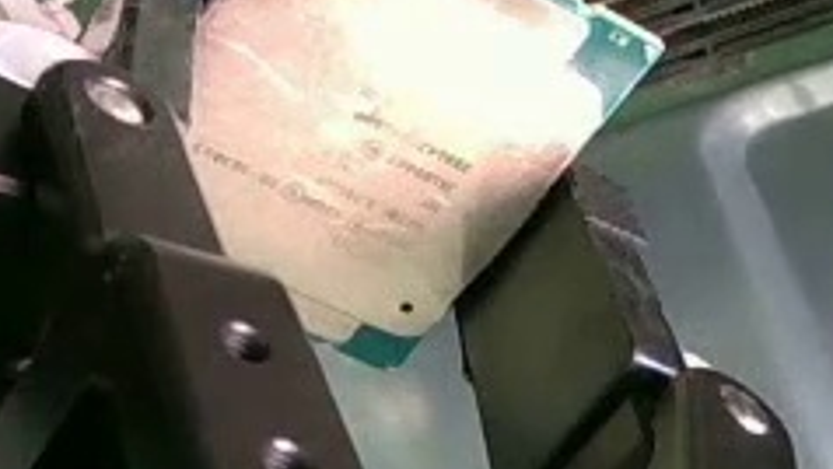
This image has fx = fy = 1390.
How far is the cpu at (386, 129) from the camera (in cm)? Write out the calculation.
Real size ≈ 4.0 cm
Edges: (197, 22), (529, 210)
Apparent size = √((529 - 197)² + (210 - 22)²) = 382 px
Distance from the camera = focal length × real size / apparent size = 1390 × 4.0 / 382 = 14.6 cm
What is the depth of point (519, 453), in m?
0.134
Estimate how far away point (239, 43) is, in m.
0.142
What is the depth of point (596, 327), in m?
0.132
